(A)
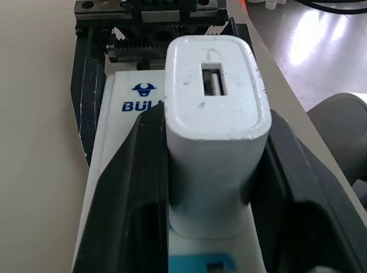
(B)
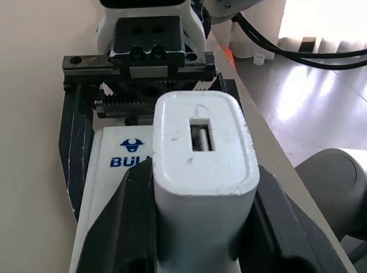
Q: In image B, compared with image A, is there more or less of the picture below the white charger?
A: less
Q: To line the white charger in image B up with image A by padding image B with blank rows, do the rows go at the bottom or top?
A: bottom
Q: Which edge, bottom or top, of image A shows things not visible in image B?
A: bottom
